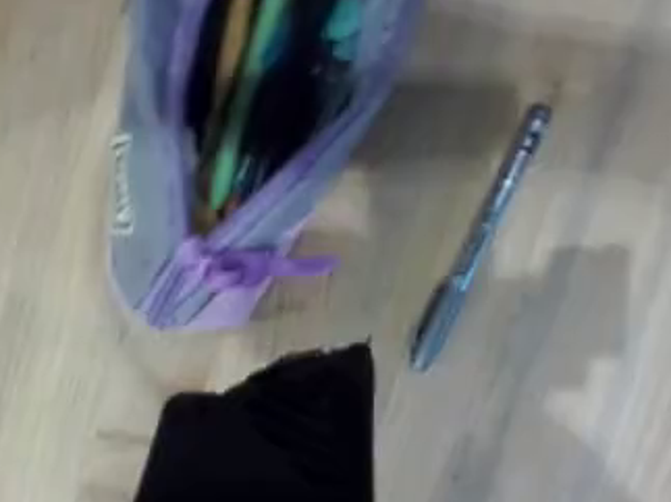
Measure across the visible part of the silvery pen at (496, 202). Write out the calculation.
Actual size ≈ 14.4 cm
Opposite edges: (414, 368), (545, 106)
Size in pixels = √((545 - 414)² + (368 - 106)²) = 293 px
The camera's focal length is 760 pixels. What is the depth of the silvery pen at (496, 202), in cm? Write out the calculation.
Depth = focal length · actual size / size in pixels = 760 · 14.4 / 293 = 37.4 cm
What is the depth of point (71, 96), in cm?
36.4
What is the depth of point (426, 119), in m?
0.37
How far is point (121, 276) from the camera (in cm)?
32.9
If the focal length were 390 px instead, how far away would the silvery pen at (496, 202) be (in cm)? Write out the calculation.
Depth = focal length · actual size / size in pixels = 390 · 14.4 / 293 = 19.2 cm
